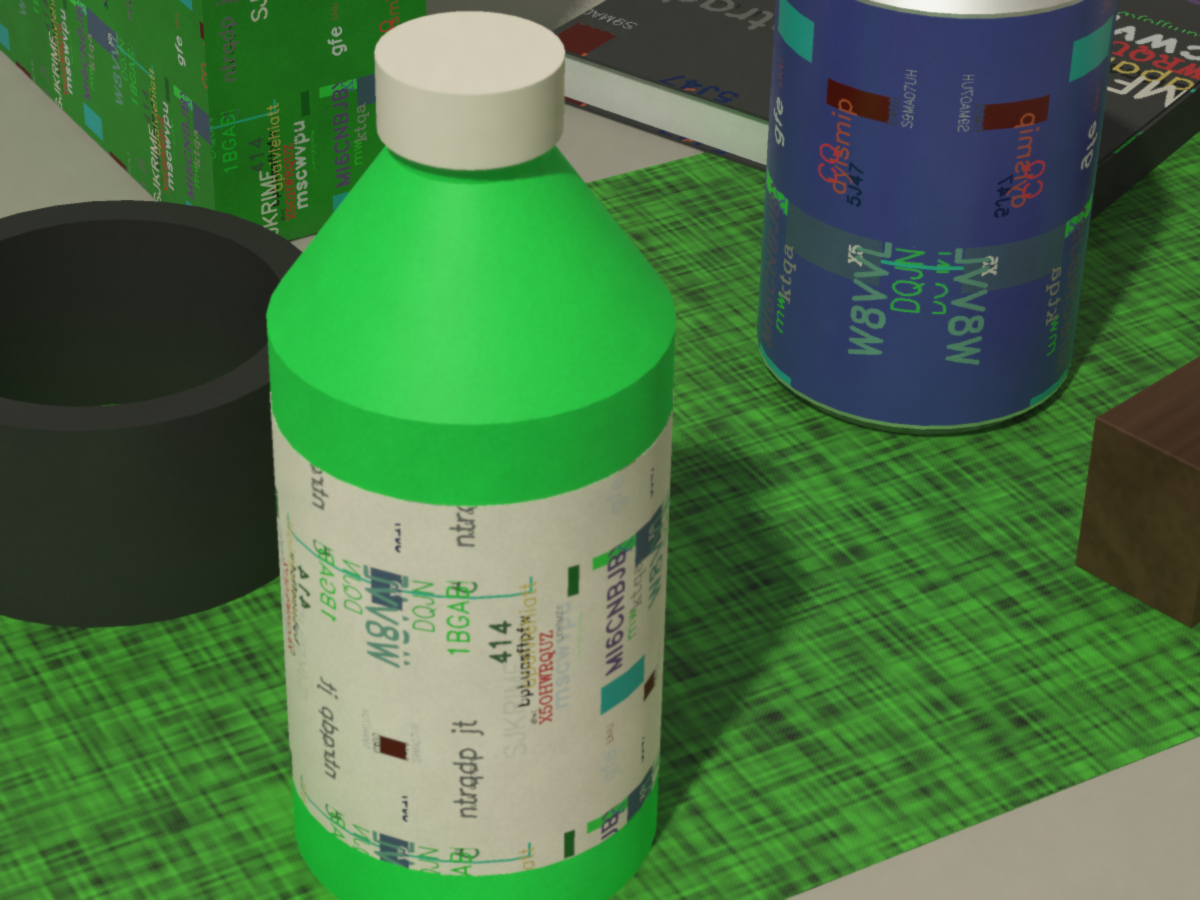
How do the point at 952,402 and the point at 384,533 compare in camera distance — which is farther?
the point at 952,402

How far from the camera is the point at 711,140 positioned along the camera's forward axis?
29.87 inches

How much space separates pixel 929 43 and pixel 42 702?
0.737ft

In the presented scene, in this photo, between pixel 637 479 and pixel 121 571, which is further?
pixel 121 571

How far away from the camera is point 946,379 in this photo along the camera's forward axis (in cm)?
63.4

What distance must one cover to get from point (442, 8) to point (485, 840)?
0.391 m

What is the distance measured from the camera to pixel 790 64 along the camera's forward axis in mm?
616

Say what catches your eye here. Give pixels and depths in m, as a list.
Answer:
- bottle [472, 495]: 0.454 m

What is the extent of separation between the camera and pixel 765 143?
0.748 meters

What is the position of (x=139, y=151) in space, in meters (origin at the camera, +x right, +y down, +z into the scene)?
(-0.118, -0.077, 0.731)

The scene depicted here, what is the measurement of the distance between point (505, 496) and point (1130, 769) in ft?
0.528

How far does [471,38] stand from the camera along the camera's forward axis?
0.453 m

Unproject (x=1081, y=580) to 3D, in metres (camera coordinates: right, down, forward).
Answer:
(0.102, 0.028, 0.601)

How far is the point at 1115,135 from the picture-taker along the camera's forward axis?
736mm

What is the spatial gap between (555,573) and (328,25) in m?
0.261

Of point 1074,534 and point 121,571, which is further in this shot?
point 1074,534

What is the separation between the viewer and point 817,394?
64.7 centimetres

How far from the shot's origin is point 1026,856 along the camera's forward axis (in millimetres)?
529
